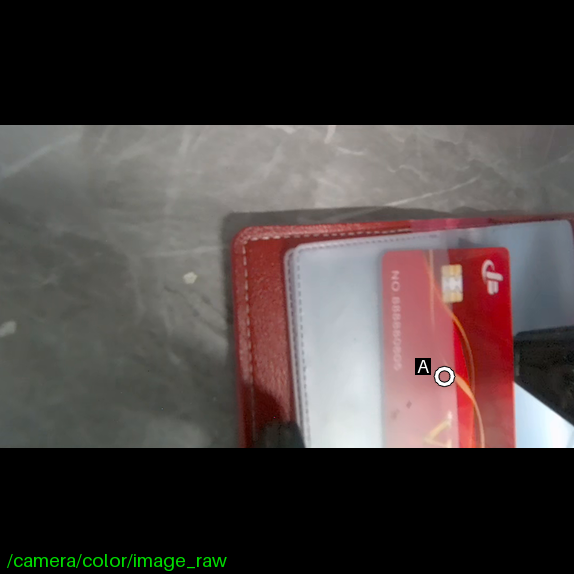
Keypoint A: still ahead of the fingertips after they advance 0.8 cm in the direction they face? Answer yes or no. yes
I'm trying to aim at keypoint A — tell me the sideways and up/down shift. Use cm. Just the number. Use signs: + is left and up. (-5.1, +0.2)
